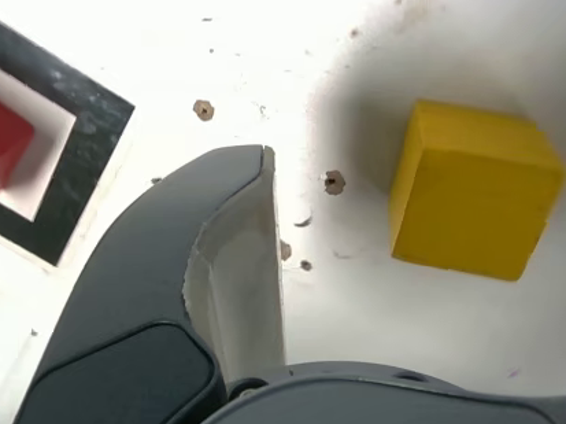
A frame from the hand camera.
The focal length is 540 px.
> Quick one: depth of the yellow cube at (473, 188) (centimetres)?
That's 15.1 centimetres.
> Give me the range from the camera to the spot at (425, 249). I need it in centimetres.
Estimated at 16.4 centimetres.
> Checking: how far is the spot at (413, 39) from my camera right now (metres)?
Estimated at 0.171 metres.
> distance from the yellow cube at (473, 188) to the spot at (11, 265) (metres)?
Just about 0.212 metres.
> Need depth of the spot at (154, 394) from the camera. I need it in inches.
Depth: 2.6 inches.
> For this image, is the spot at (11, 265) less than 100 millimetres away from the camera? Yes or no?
no
